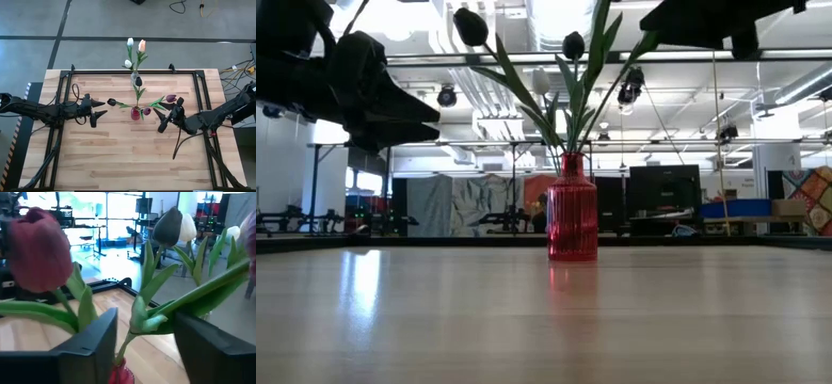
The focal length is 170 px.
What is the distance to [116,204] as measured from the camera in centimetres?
467.6

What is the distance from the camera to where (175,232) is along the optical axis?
0.198 metres

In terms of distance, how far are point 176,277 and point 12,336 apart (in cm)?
316.3

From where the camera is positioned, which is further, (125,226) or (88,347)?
(125,226)

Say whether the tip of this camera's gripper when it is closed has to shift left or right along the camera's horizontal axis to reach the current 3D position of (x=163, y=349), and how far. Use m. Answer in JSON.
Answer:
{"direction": "right", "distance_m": 0.078}

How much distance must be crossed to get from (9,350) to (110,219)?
4786mm

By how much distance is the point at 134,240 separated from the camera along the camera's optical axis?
15.653 ft

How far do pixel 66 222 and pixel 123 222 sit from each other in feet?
5.653

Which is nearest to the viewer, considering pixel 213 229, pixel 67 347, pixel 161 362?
pixel 67 347

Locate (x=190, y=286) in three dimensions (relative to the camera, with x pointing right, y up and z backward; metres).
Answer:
(1.105, 0.035, -3.014)

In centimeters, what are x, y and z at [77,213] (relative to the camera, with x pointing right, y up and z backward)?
(-127.6, 190.5, -438.2)

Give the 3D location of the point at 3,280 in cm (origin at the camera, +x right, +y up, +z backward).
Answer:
(-22.6, 1.4, -31.7)

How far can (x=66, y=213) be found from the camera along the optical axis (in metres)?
3.705

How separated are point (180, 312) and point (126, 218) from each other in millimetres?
5182

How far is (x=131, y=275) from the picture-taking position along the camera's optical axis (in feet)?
10.978

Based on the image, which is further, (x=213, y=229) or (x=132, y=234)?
(x=132, y=234)

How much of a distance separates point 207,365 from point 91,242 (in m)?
4.979

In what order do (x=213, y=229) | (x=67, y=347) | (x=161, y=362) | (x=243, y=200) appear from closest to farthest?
(x=67, y=347) → (x=161, y=362) → (x=213, y=229) → (x=243, y=200)

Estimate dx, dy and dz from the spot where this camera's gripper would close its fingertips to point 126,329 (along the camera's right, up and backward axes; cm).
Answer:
(-1.8, -10.4, -40.2)

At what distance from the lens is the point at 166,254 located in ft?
12.835

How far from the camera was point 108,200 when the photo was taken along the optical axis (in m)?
4.583

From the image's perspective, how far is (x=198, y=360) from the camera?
0.074 metres

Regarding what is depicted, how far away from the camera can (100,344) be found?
0.210 feet

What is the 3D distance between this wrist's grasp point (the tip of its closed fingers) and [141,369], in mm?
321

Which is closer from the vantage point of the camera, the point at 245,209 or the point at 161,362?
the point at 161,362

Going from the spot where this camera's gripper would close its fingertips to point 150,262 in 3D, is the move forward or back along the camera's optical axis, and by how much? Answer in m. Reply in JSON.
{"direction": "forward", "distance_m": 0.106}
